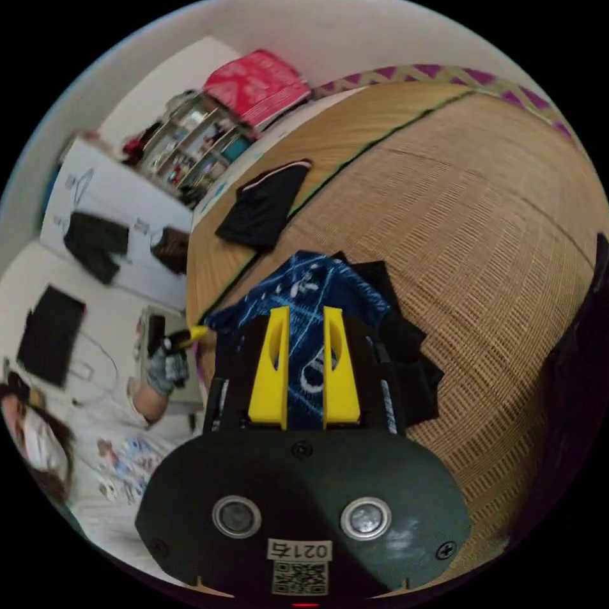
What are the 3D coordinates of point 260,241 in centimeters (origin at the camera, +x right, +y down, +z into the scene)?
(-11.2, -15.9, 43.3)

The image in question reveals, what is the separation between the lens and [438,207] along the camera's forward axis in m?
0.231

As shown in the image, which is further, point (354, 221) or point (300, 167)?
point (300, 167)

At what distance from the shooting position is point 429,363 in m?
0.179

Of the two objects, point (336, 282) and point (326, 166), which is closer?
point (336, 282)

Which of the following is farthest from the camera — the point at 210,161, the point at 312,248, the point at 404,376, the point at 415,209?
the point at 210,161

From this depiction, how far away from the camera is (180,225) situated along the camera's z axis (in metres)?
1.712

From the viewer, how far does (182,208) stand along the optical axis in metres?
1.604

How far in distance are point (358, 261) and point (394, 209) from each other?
0.410 ft

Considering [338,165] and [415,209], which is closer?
[415,209]

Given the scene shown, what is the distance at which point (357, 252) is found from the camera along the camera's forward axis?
0.294 meters

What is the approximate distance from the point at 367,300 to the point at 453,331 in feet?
0.408

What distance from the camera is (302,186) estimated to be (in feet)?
1.510

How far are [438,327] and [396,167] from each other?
14.19 inches

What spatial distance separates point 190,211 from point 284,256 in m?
2.071

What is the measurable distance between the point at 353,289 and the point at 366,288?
0.063 feet

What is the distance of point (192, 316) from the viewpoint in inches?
22.29

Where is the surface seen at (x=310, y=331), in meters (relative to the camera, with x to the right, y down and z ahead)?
(0.008, 0.041, 0.264)

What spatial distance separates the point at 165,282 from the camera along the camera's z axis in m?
2.059

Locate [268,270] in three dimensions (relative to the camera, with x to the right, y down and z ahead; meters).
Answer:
(-0.086, -0.080, 0.412)

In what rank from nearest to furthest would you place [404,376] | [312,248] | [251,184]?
[404,376] → [312,248] → [251,184]

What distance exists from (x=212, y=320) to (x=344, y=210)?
38.1 centimetres

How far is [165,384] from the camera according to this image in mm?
353
